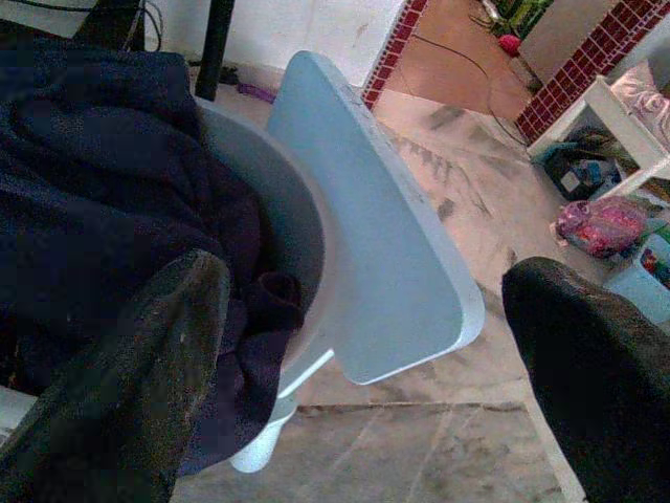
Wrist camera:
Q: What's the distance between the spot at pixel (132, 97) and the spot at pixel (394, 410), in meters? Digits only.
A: 0.877
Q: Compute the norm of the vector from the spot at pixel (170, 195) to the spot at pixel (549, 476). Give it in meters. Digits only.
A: 1.143
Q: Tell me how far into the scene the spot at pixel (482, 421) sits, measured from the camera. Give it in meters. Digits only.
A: 1.074
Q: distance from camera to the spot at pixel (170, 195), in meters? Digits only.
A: 0.389
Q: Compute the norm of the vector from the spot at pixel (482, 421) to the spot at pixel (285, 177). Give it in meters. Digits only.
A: 0.915
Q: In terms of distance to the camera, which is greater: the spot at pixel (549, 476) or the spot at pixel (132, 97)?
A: spot at pixel (549, 476)
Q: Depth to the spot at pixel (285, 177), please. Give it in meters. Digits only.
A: 0.460
